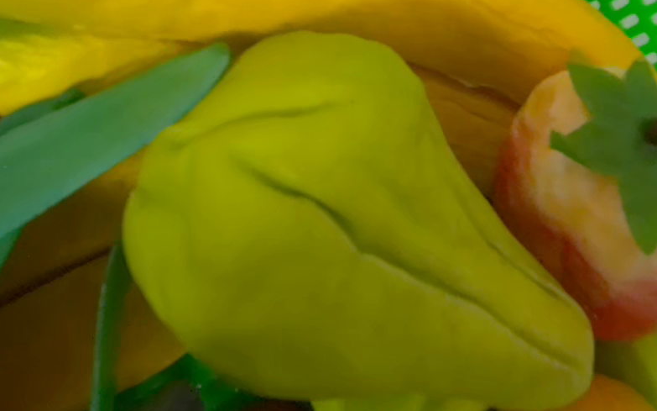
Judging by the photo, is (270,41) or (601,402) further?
(601,402)

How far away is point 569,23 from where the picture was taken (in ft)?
0.465

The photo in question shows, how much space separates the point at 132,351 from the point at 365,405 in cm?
5.6

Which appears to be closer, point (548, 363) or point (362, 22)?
point (548, 363)

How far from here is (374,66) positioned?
10.5cm

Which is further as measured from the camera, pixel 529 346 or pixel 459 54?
pixel 459 54

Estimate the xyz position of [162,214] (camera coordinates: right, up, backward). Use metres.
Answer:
(-0.026, 0.000, -0.101)

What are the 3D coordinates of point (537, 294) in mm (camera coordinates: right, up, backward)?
(41, -16, -109)

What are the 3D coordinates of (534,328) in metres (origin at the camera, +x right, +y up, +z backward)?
(0.039, -0.021, -0.106)

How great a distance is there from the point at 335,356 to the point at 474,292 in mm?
26

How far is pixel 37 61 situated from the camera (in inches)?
4.62

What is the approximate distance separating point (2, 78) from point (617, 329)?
0.452ft

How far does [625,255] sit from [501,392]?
0.118ft

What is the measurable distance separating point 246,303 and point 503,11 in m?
0.092

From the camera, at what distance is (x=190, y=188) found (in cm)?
9.9

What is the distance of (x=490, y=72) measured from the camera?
0.150m

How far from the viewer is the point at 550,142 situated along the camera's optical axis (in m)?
0.112

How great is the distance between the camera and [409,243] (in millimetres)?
99

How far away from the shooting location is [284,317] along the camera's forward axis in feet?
0.324

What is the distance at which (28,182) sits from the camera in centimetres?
10.9

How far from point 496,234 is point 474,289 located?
0.041 ft
